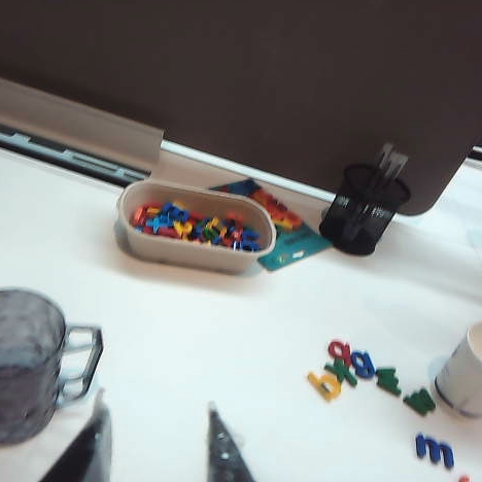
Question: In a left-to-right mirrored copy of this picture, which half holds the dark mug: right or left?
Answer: right

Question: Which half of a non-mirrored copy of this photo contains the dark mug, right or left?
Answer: left

